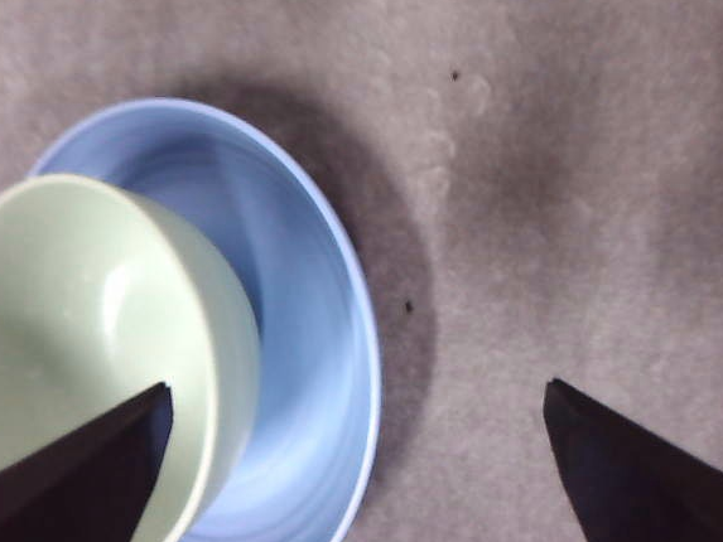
Q: Please identify which of the spot at pixel x=514, y=91 and the spot at pixel x=688, y=506 is nearest the camera.
A: The spot at pixel x=688, y=506
Q: What depth does the camera see the spot at pixel x=20, y=98 at?
A: 282 mm
Q: The spot at pixel x=321, y=472 is how far from the camera?
A: 211 mm
